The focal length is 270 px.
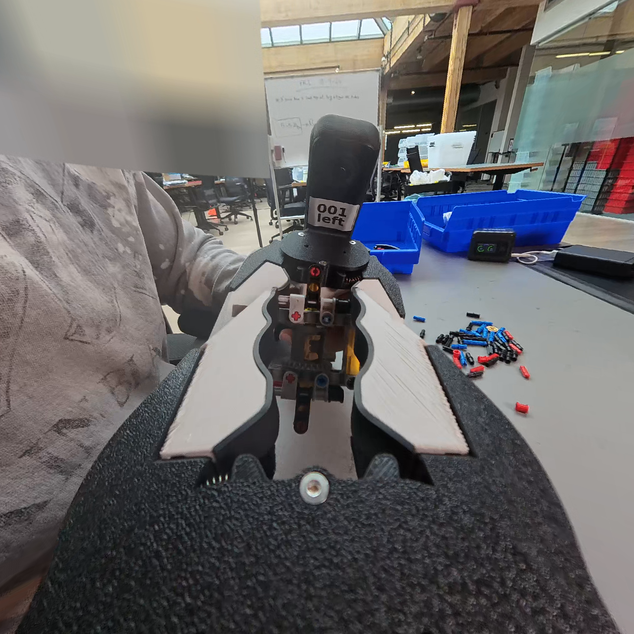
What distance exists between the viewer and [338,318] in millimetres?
141

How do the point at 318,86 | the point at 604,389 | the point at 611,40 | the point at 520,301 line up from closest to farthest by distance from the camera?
the point at 604,389 < the point at 520,301 < the point at 318,86 < the point at 611,40

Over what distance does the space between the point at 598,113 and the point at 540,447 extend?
5.885 m

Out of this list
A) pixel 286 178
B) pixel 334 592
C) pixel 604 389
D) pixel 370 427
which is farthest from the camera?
pixel 286 178

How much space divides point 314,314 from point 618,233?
4.444 metres

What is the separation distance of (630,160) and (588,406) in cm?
554.8

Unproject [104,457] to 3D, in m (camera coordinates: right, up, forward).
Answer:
(-0.048, -0.032, 0.060)

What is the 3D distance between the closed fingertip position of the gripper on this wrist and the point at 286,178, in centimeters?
325.1

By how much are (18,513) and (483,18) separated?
23.274 ft

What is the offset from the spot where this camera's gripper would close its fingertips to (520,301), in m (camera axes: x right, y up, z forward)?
(0.302, 0.008, 0.241)

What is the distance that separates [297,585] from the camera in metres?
0.040

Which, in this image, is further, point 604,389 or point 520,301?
point 520,301

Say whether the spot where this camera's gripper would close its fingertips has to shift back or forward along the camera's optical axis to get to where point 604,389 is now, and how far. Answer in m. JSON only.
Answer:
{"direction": "forward", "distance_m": 0.088}

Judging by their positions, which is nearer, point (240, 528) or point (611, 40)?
point (240, 528)

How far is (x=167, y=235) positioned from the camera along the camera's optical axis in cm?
32.9

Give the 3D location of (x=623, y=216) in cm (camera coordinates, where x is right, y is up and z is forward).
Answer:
(413.6, 135.5, 358.5)

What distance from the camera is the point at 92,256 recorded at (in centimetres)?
20.6

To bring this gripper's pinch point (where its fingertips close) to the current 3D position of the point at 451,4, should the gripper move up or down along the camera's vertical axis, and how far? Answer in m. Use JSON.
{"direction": "up", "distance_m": 4.461}

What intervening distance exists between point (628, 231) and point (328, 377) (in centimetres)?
460.6

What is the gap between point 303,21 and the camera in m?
4.028

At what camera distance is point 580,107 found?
12.770ft

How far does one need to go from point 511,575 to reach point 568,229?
4.499 m

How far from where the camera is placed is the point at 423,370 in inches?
3.31

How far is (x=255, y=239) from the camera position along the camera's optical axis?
12.846 feet

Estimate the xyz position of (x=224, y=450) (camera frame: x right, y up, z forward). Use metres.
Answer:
(-0.022, -0.032, 0.063)

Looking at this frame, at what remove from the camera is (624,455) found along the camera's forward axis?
0.619 feet

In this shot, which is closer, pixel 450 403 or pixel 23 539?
pixel 450 403
